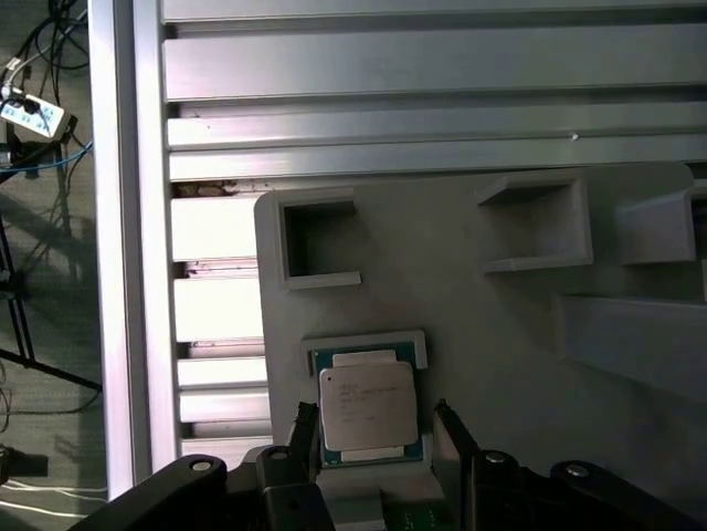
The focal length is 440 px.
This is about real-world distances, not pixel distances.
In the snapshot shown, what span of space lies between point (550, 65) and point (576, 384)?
0.159m

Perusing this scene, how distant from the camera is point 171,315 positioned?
0.711 ft

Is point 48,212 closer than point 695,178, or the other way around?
point 695,178

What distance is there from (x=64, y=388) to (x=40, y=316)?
0.604ft

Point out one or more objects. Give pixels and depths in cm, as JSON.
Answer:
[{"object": "cpu", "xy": [367, 413], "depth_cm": 19.6}, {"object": "grey holder plate", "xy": [497, 333], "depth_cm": 21.1}]

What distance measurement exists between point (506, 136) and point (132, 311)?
207 mm

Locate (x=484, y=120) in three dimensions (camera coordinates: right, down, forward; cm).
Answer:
(6.7, -7.7, 21.9)

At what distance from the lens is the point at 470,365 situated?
21.1cm

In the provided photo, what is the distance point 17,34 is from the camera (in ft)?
3.453

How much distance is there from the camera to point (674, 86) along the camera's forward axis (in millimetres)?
219

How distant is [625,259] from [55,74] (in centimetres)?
128.9

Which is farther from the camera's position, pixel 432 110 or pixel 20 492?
pixel 20 492

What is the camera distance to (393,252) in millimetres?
211

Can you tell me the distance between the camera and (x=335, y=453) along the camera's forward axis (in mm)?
199

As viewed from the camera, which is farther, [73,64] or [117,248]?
[73,64]

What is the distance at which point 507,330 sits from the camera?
21.1cm

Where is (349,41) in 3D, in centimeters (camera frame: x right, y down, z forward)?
(-0.1, -11.6, 21.7)

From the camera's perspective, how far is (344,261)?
0.692ft
